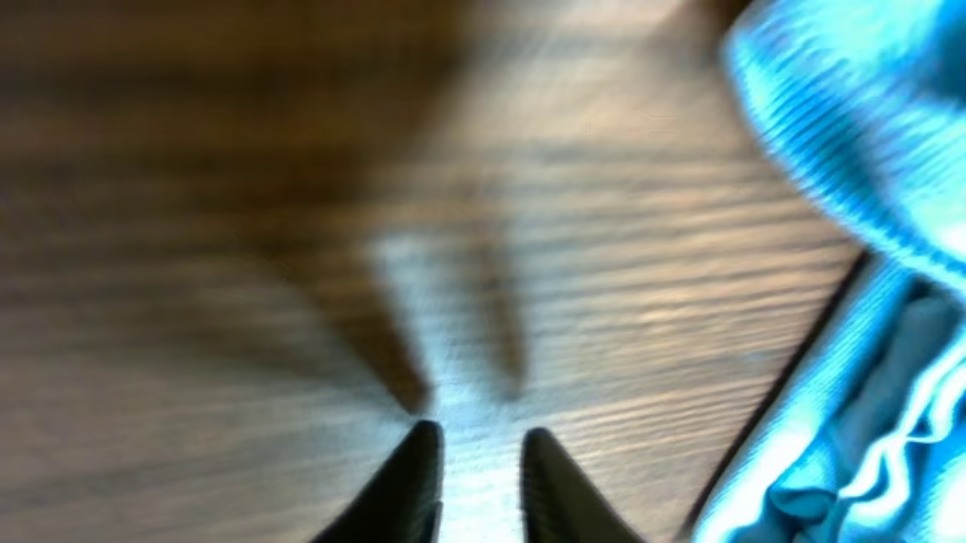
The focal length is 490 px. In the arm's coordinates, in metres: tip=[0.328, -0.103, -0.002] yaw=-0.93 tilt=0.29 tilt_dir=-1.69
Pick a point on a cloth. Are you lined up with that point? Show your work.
Cloth: at (847, 469)
Spot straight below the gripper: (472, 413)
Gap right in the image ≈ 0.099 m
Gap up in the image ≈ -0.035 m
Image right, in the arm's axes = (cos(yaw), sin(yaw)) = (cos(-0.93), sin(-0.93)) = (0.598, -0.802)
Image up, in the arm's axes = (-sin(yaw), cos(yaw)) = (0.802, 0.598)
Move = gap right * image right + gap up * image up = 0.099 * (0.598, -0.802) + (-0.035) * (0.802, 0.598) = (0.031, -0.100) m
Target = tip + move = (0.328, -0.103) + (0.031, -0.100) = (0.359, -0.203) m
Distance to move = sqrt(0.031^2 + (-0.100)^2) = 0.105 m
Lined up (within 0.02 m)? 0.105 >= 0.02, so no
